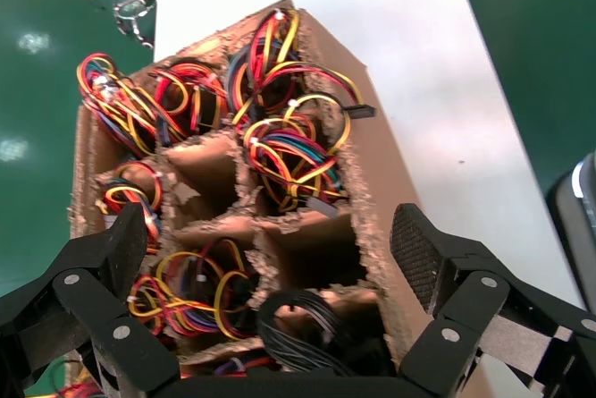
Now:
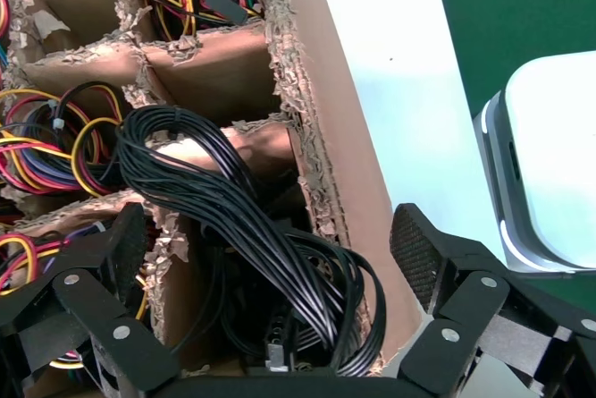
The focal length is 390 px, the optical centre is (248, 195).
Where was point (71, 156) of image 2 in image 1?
[215, 309]
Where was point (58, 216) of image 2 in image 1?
[208, 354]
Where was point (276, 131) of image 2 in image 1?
[365, 291]
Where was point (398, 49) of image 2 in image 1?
[468, 152]
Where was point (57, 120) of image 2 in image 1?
[200, 276]
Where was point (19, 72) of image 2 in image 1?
[170, 237]
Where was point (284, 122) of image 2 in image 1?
[371, 289]
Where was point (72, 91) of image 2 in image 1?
[209, 249]
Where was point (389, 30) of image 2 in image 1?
[457, 135]
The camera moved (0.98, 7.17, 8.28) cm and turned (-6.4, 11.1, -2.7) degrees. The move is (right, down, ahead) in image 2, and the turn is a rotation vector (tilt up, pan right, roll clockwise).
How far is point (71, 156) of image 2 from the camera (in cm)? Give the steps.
Same point in image 1: (215, 309)
Lens distortion: small
With the camera's turn undone = (215, 309) rotated by (6.4, -11.1, 2.7) degrees = (134, 263)
Shift in y = 263 - 156 = 107 px
Pixels from centre = 263 - 195 = 68 px
Depth = (focal length * move down - pixels from centre * move ahead) / shift = (390 * 7.17 - 68 * 8.28) / 107 = (2796.3 - 563.04) / 107 = 2233.26 / 107 = 20.9 cm
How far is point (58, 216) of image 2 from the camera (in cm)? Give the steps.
Same point in image 1: (208, 354)
Lens distortion: small
With the camera's turn undone = (208, 354) rotated by (6.4, -11.1, 2.7) degrees = (126, 307)
Shift in y = 307 - 216 = 91 px
Pixels from centre = 307 - 195 = 112 px
Depth = (focal length * move down - pixels from centre * move ahead) / shift = (390 * 7.17 - 112 * 8.28) / 91 = (2796.3 - 927.36) / 91 = 1868.94 / 91 = 20.5 cm
